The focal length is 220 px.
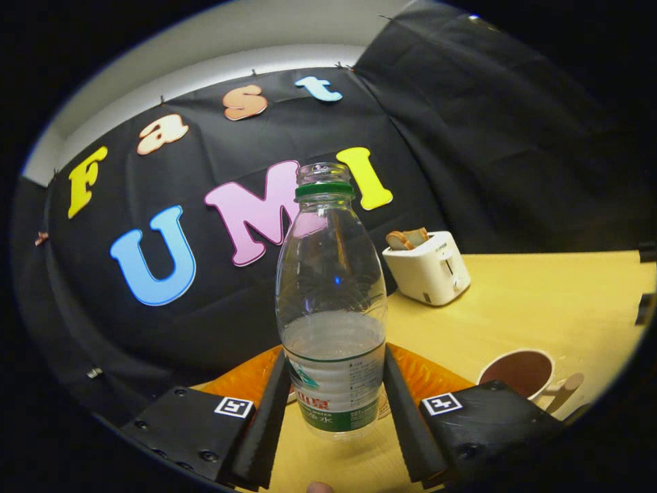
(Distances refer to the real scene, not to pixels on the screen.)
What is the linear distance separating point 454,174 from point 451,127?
258 millimetres

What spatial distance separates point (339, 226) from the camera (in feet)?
0.35

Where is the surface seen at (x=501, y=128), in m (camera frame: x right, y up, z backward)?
(0.673, 0.555, -0.559)

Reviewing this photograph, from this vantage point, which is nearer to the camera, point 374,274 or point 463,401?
point 463,401

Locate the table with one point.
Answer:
[545,307]

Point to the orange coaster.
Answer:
[384,405]

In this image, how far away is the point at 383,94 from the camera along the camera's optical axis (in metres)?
0.93

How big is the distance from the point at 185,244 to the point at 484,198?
1144 millimetres

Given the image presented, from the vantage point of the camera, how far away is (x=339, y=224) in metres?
0.11

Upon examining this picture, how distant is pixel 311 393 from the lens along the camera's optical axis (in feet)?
0.33

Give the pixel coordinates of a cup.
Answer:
(519, 374)

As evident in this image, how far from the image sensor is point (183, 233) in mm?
598

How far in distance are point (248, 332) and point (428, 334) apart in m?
0.51

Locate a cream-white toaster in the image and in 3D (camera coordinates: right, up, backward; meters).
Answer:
[429, 269], at (0.210, -0.054, -0.432)

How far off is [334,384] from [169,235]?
2.339 feet

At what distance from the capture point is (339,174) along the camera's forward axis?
0.11 metres

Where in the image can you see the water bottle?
(331, 307)

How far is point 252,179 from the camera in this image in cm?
69.5

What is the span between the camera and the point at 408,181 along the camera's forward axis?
0.91 metres

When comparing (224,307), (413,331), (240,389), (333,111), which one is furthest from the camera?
(333,111)

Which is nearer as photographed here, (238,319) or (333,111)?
(238,319)

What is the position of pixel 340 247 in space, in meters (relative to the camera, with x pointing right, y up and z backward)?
(0.006, -0.001, -0.105)
